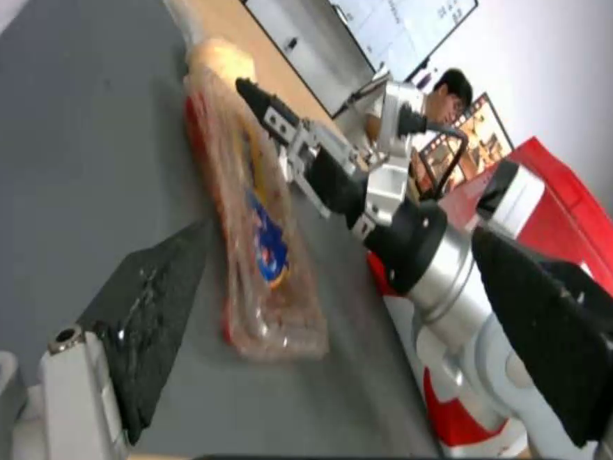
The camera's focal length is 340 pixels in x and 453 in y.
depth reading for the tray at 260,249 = 0.24 m
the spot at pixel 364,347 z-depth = 0.41 m
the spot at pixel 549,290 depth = 0.08 m
